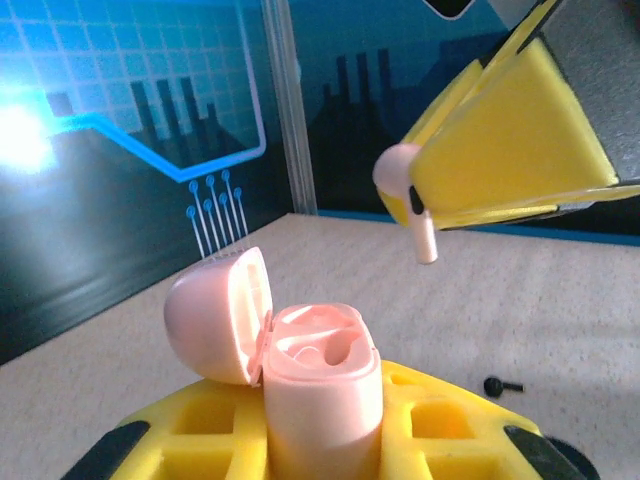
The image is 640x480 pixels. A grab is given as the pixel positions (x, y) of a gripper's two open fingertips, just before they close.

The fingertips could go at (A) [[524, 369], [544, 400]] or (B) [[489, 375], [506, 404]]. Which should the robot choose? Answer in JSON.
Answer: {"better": "B", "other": "misses"}

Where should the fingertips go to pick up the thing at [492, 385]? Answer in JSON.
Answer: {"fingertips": [[484, 372], [510, 407]]}

